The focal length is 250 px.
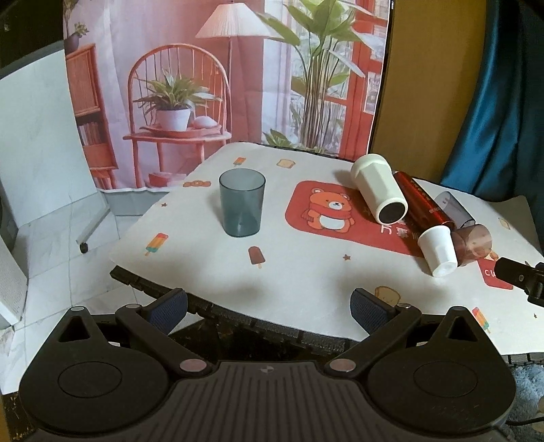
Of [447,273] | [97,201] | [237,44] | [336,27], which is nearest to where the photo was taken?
[447,273]

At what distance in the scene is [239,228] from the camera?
39.2cm

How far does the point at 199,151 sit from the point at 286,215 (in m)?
0.594

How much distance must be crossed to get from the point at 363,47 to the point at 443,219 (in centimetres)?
58.8

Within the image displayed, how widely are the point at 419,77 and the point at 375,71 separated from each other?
15.3 cm

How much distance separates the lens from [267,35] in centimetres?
60.5

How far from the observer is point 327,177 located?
56.7 centimetres

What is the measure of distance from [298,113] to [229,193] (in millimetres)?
564

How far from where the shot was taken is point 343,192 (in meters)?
0.522

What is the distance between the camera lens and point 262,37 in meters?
0.612

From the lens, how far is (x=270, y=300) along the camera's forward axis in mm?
320

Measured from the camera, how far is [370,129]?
2.538ft

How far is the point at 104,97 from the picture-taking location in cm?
74.2

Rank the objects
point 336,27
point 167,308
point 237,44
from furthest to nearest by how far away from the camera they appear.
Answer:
point 237,44 > point 336,27 > point 167,308

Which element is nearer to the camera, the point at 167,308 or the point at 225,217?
the point at 167,308

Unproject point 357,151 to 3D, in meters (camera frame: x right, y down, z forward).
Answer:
(0.315, -0.281, 0.833)

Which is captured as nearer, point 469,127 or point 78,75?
point 469,127

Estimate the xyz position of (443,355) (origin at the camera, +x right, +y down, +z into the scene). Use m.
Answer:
(0.051, 0.037, 0.055)

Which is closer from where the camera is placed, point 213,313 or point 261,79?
point 213,313

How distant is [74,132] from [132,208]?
626mm

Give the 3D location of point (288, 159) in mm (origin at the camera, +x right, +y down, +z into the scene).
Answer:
(50, -181, 629)

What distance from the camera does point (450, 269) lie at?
331 mm

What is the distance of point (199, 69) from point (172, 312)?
833mm
